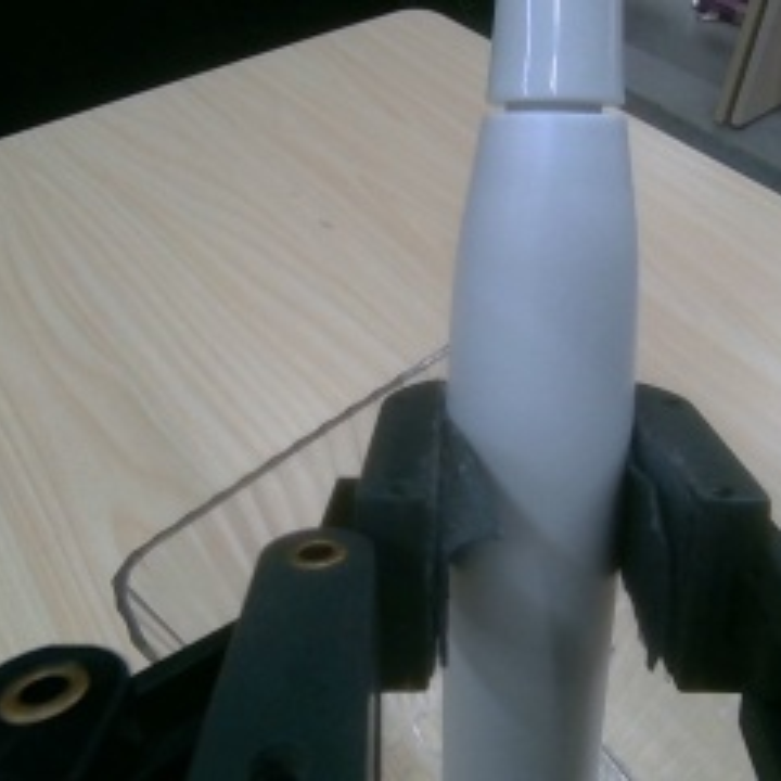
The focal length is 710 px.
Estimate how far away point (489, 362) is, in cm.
8.6
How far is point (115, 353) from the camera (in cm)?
30.2
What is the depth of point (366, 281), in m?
0.335
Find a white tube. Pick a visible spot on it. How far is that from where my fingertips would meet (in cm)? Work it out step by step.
Where the fingertips would meet: at (519, 444), depth ≈ 11.2 cm
White tube: at (545, 310), depth ≈ 8.3 cm
Ahead = object depth - fingertip depth = 8.3 - 11.2 = -2.9 cm
Right of the fingertips ≈ 0.1 cm
Down from the fingertips ≈ -1.8 cm
Straight-line distance = √(ahead² + right² + down²) = √((-2.9)² + 0.1² + (-1.8)²) = 3.4 cm
